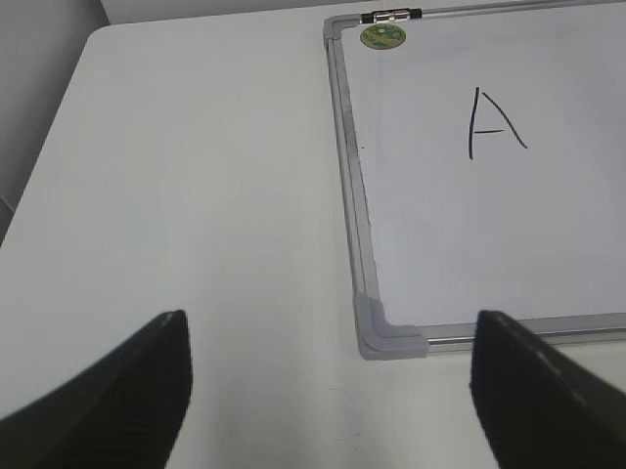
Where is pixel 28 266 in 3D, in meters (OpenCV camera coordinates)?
(-0.233, 0.037, 0.392)

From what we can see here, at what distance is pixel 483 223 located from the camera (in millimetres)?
413

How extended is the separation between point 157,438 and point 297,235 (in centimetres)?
31.2

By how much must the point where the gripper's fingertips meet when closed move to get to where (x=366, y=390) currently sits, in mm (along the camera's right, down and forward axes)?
(32, 83, 207)

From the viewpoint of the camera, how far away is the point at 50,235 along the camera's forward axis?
16.21 inches

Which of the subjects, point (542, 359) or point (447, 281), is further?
point (447, 281)

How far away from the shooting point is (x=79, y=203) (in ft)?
1.426

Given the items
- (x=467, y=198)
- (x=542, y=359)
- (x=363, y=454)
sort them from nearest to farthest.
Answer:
1. (x=542, y=359)
2. (x=363, y=454)
3. (x=467, y=198)

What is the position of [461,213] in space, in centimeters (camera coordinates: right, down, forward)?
(12.7, -0.7, 42.0)

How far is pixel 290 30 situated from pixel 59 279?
1.345 ft

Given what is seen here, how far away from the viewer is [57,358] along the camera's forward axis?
0.343 m

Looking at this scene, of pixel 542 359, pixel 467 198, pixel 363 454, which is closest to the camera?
pixel 542 359

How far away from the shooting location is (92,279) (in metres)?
0.384

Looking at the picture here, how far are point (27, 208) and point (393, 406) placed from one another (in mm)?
355

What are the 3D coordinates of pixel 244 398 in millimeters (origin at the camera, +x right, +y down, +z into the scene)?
(-48, 119, 324)

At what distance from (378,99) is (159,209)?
0.842 ft

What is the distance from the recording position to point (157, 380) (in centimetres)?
9.9

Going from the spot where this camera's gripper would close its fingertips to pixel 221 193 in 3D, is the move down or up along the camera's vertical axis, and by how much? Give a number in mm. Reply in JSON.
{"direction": "up", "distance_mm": 57}

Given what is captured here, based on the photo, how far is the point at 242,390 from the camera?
1.075ft

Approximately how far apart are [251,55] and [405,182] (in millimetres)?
270

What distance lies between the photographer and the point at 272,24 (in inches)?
24.74

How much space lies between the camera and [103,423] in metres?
0.078

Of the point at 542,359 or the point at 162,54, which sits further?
the point at 162,54

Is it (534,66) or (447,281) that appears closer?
(447,281)

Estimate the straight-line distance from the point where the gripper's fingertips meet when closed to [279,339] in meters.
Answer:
0.239

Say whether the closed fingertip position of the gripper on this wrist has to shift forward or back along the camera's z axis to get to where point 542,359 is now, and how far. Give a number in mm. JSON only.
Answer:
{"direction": "back", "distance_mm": 29}

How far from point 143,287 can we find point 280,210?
13.1 centimetres
